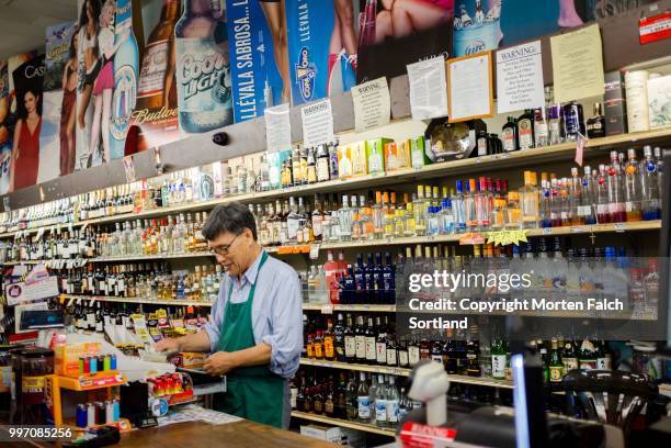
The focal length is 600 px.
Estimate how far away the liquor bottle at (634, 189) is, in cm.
313.7
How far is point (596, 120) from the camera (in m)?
3.176
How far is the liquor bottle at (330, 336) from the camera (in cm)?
455.5
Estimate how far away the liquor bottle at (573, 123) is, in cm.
328.1
